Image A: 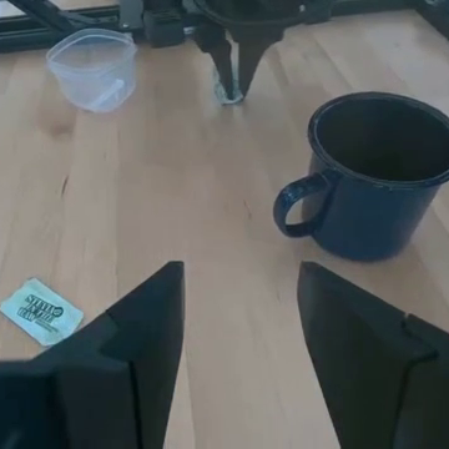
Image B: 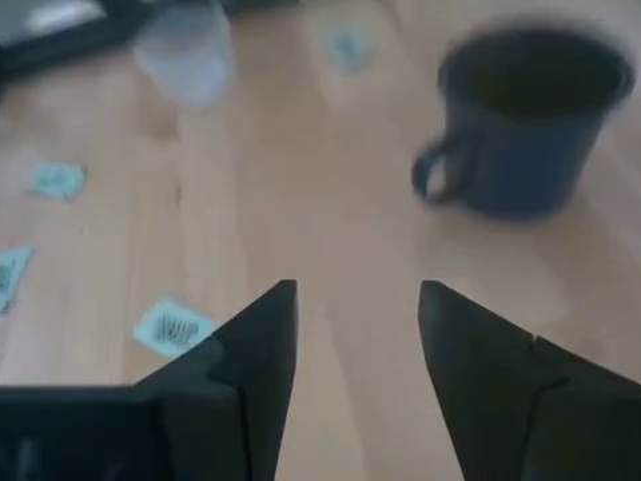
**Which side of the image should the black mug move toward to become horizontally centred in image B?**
left

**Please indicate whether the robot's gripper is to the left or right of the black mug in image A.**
left

